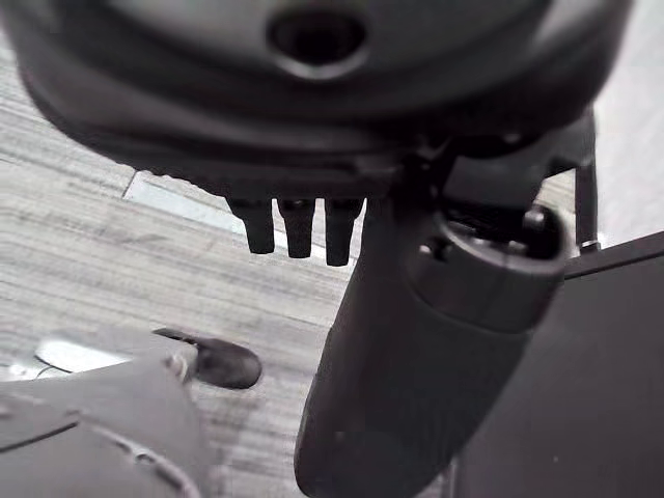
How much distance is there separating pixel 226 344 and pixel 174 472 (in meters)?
0.425

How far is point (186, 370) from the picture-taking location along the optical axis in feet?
0.919

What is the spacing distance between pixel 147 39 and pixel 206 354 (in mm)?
530

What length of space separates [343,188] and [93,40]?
0.046 m

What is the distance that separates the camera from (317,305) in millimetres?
578

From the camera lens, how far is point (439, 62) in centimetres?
4.7

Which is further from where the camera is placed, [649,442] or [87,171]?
[87,171]

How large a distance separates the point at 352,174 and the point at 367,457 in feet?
0.288

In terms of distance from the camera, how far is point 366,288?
8.1 centimetres

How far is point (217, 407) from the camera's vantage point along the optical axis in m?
0.503

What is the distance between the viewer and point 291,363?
54.5 centimetres

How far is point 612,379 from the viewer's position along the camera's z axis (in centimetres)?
21.8

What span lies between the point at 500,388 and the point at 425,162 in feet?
0.182

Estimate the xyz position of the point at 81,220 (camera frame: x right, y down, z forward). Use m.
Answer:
(-0.440, -0.069, 0.547)

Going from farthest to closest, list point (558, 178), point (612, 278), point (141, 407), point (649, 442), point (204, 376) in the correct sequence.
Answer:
point (558, 178)
point (204, 376)
point (612, 278)
point (649, 442)
point (141, 407)

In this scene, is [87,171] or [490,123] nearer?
[490,123]

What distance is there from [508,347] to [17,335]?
2.217 feet

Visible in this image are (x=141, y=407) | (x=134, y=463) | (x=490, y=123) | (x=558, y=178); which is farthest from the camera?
(x=558, y=178)

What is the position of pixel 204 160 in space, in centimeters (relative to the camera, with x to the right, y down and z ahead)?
(-2.5, -1.9, 6.1)

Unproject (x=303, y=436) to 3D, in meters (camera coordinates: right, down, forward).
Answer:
(-0.012, 0.070, 0.124)

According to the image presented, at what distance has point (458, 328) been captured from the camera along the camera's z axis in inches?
2.64

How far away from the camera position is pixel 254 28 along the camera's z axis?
43 millimetres

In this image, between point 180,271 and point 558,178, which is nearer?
point 180,271
